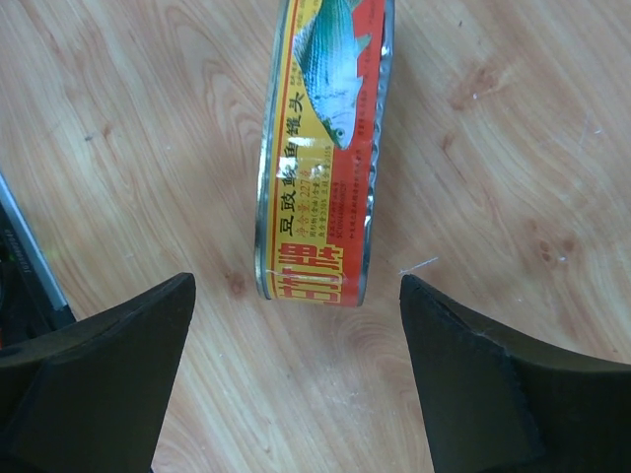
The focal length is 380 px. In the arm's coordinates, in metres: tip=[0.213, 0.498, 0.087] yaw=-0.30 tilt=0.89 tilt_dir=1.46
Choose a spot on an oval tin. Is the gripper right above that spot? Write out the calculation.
Oval tin: pixel (331, 56)
Spot straight below the gripper: (299, 282)
Offset right in the picture ≈ 0.015 m
Offset up in the picture ≈ 0.087 m
Picture right, in the arm's axes = (cos(yaw), sin(yaw)) = (cos(-0.30), sin(-0.30)) = (0.955, -0.296)
Picture up, in the arm's axes = (-sin(yaw), cos(yaw)) = (0.296, 0.955)
Move = offset right * picture right + offset up * picture up = 0.015 * (0.955, -0.296) + 0.087 * (0.296, 0.955) = (0.040, 0.079) m
Target = tip + move = (0.213, 0.498) + (0.040, 0.079) = (0.253, 0.577) m
Distance to move = sqrt(0.040^2 + 0.079^2) = 0.089 m
Lined up (within 0.02 m)? 0.089 >= 0.02, so no
